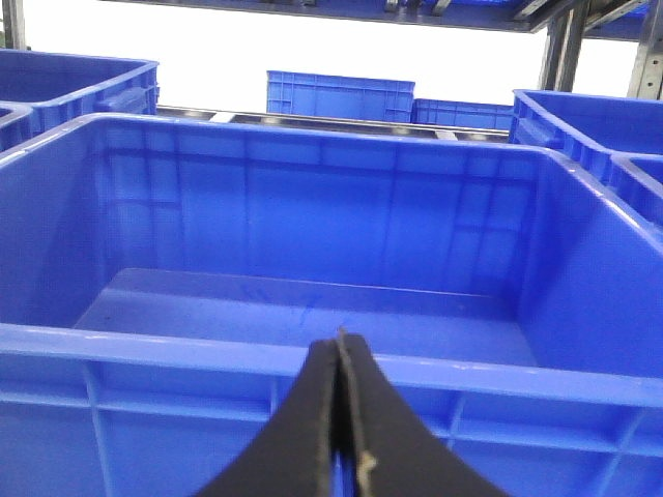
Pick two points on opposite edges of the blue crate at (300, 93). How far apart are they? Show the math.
Actual span ≈ 39.5 cm
Opposite edges: (267, 91), (411, 102)
Span in pixels = √((411 − 267)² + (102 − 91)²) = 144 px
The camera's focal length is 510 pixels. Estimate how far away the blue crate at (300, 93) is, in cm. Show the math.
Depth = focal length × actual span ÷ span in pixels = 510 × 39.5 ÷ 144 = 139.9 cm
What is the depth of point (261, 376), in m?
0.186
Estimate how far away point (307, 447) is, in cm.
7.3
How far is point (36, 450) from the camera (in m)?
0.211
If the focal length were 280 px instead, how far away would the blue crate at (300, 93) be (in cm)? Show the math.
Depth = focal length × actual span ÷ span in pixels = 280 × 39.5 ÷ 144 = 76.8 cm
